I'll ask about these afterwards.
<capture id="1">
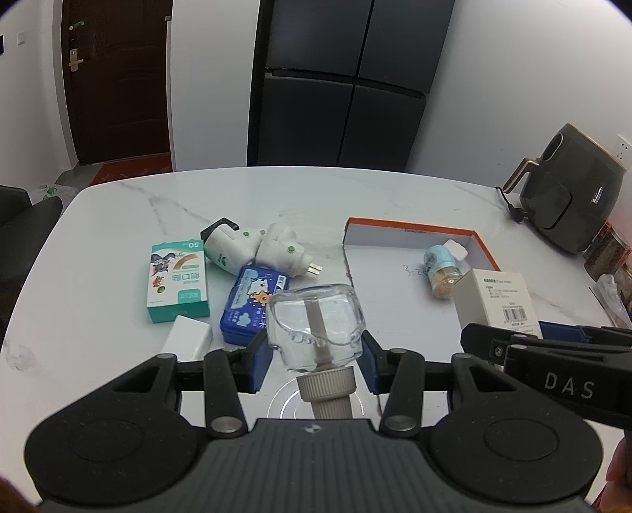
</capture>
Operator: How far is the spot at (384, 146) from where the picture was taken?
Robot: 1415 millimeters
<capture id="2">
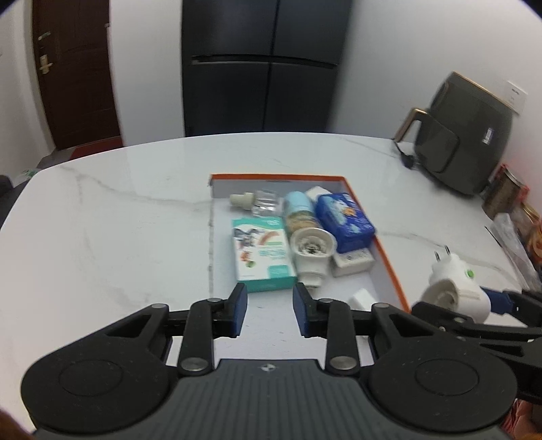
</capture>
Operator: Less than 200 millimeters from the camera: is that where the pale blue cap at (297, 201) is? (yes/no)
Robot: No
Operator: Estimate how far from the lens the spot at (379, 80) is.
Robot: 993 millimeters
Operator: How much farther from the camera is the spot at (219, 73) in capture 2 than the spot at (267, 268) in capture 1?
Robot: 731 millimeters
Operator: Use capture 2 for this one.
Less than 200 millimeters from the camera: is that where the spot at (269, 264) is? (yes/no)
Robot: No
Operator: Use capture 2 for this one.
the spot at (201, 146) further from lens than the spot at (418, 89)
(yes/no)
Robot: No
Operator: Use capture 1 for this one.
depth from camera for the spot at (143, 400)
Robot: 62 millimeters
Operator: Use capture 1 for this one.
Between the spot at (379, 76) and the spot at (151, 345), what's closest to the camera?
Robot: The spot at (151, 345)
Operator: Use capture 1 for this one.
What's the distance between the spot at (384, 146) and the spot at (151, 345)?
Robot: 1452 millimeters
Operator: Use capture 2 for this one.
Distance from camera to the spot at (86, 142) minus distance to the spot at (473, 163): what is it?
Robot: 1319 millimeters
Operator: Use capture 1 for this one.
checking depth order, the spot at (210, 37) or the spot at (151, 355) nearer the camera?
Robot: The spot at (151, 355)
